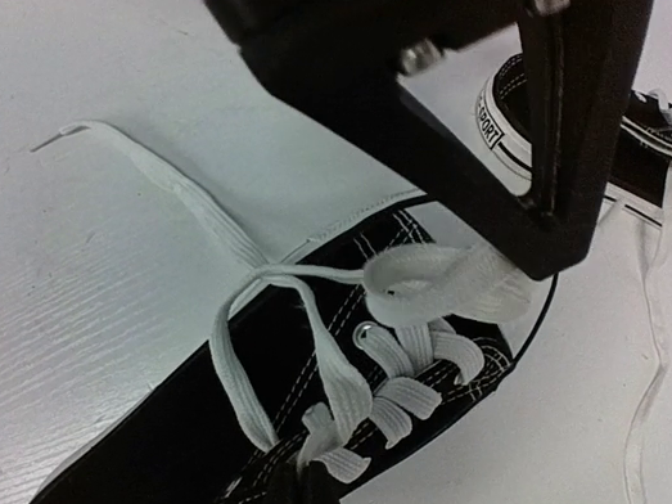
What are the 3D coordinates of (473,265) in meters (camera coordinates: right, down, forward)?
(0.031, 0.003, 0.098)

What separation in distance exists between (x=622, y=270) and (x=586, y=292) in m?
0.035

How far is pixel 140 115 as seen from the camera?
18.7 cm

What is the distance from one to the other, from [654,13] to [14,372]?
0.555 metres

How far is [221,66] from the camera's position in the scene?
201 mm

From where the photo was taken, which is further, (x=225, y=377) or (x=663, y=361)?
(x=663, y=361)

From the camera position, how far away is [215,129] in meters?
0.192

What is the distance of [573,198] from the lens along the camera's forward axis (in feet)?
0.268

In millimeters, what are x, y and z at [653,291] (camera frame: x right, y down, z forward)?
(195, 23, 223)

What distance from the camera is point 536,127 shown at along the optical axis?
0.280ft

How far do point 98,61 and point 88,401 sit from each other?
6.50 inches

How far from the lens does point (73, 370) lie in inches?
6.15

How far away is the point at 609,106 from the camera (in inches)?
2.64

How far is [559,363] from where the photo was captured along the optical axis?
20.0cm

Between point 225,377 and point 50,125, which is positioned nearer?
point 225,377

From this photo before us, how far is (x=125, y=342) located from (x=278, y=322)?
69mm

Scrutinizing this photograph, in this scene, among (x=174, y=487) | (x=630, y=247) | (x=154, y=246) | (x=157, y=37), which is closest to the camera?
(x=174, y=487)
